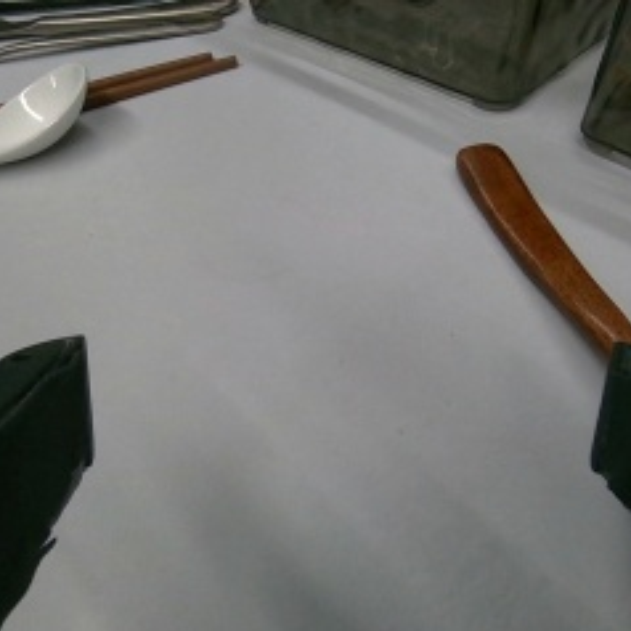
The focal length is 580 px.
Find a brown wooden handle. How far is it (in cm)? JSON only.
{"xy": [523, 229], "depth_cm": 16.7}
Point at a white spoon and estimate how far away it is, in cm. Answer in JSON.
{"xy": [33, 120], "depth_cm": 22.8}
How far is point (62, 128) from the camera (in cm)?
22.8
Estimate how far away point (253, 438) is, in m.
0.144
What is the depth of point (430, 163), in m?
0.198
